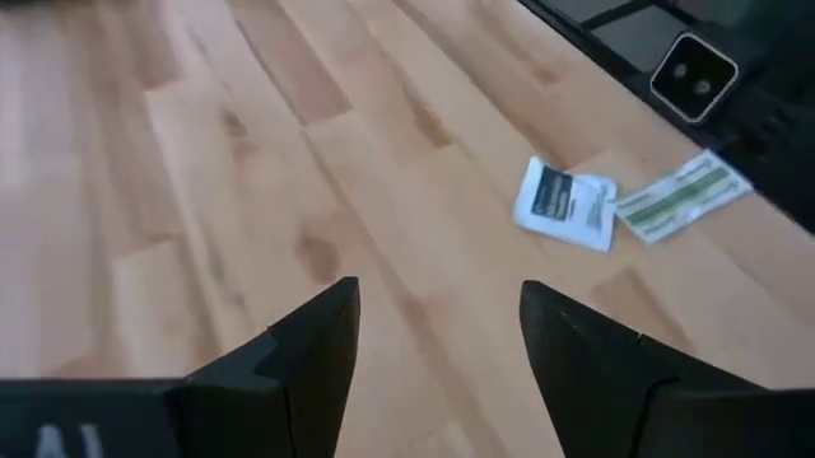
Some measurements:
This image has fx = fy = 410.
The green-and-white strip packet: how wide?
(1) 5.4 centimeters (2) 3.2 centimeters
(2)
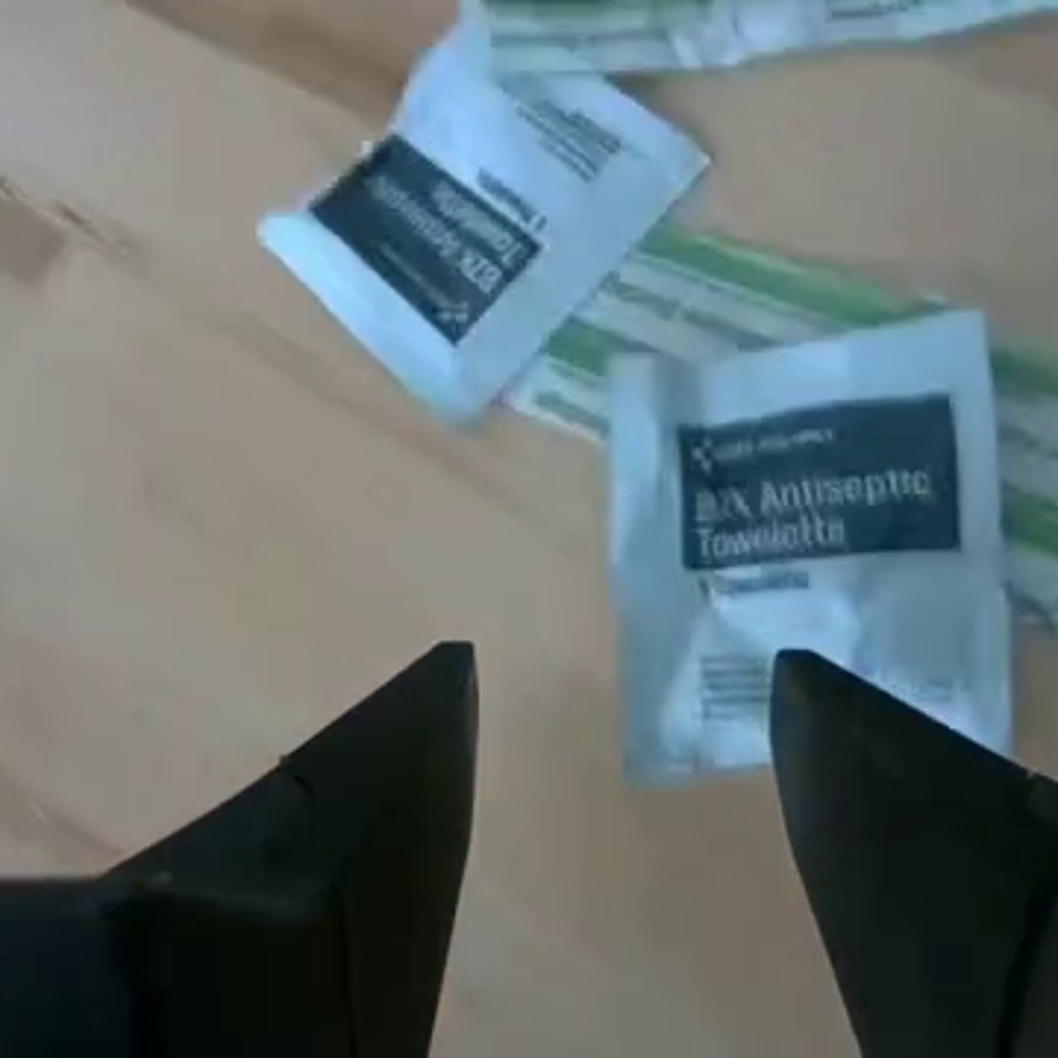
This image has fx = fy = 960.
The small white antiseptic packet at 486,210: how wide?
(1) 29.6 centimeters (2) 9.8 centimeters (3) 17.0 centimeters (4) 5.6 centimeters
(4)
